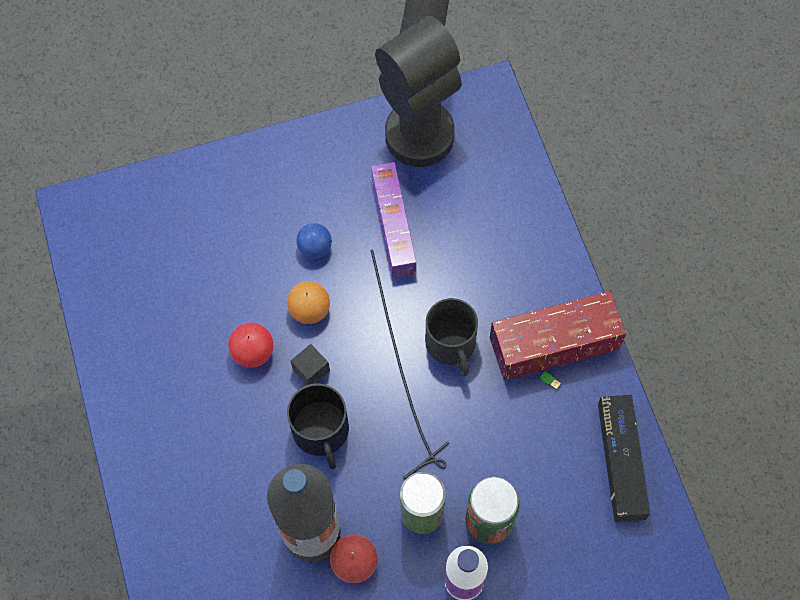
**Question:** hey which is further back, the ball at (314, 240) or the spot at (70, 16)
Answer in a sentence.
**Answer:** For the ball at (314, 240) versus the spot at (70, 16), the deeper object is the spot at (70, 16).

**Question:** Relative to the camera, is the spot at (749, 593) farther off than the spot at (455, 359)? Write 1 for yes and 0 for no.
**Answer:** 1

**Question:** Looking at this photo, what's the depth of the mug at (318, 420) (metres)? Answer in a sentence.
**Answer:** The mug at (318, 420) has a depth from the camera of 2.02 meters.

